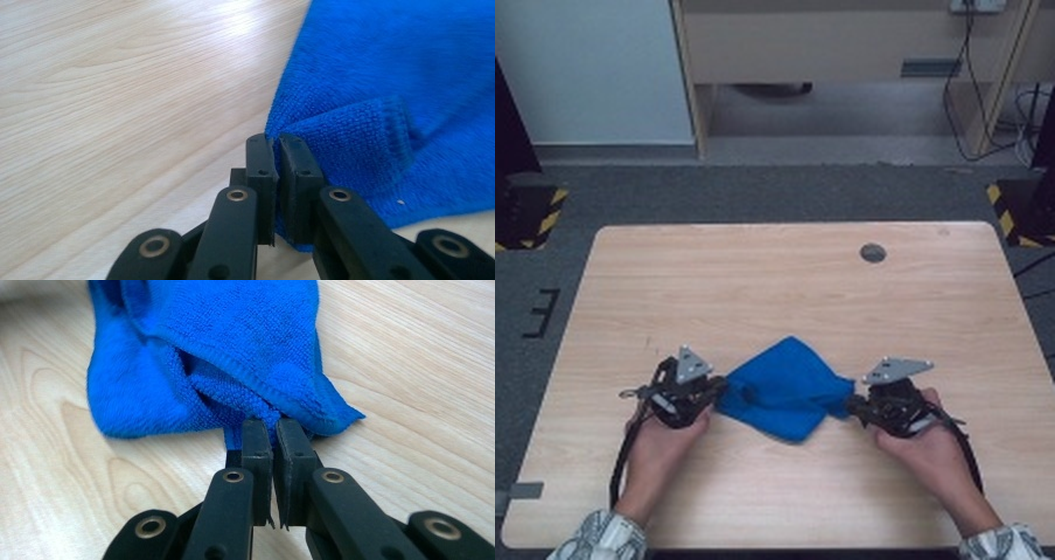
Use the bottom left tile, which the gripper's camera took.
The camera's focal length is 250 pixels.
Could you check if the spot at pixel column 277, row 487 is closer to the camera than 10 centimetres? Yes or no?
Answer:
yes
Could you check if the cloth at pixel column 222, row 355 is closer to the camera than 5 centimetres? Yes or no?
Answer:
no
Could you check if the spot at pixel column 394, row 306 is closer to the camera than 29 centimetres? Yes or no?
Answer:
yes
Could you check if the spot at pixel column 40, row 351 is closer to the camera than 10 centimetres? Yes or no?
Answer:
no
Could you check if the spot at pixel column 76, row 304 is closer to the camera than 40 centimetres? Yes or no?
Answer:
yes
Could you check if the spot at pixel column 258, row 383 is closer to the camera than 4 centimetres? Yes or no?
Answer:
no
